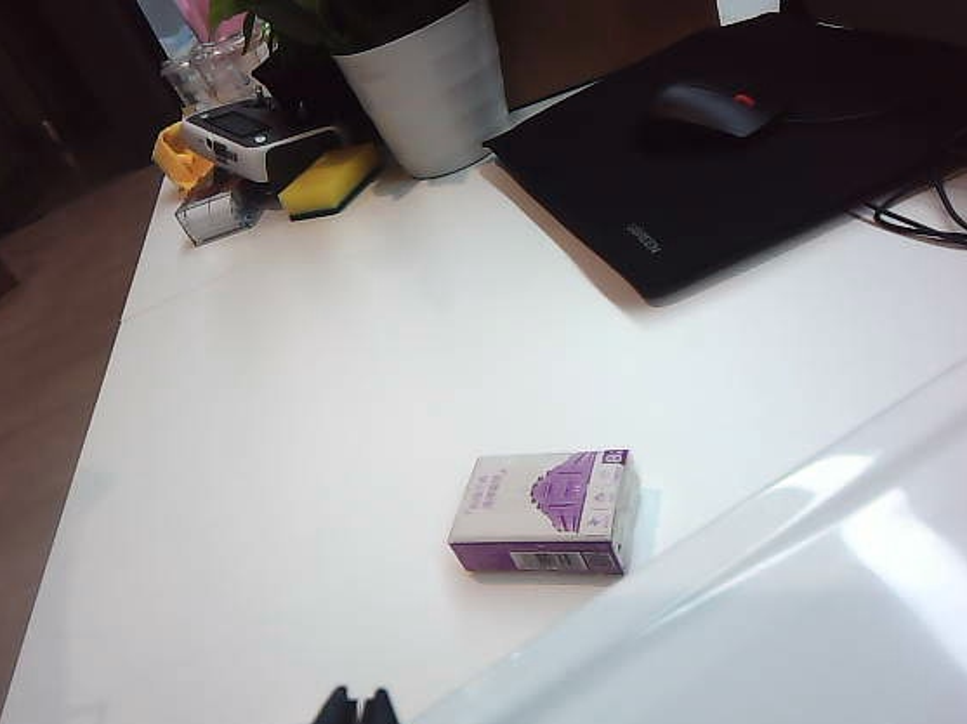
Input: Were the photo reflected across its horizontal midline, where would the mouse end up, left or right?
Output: Right.
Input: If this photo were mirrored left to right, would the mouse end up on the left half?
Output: Yes.
